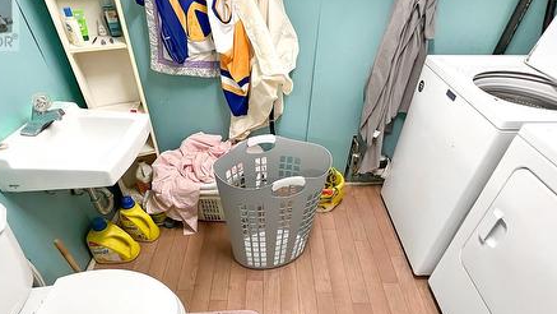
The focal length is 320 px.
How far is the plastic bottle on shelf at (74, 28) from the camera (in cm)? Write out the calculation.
Endpoints: (66, 6), (77, 45)
Actual size ≈ 18.0 cm
Size in pixels = √((77 - 66)² + (45 - 6)²) = 41 px
Depth = focal length · actual size / size in pixels = 320 · 18.0 / 41 = 140.5 cm
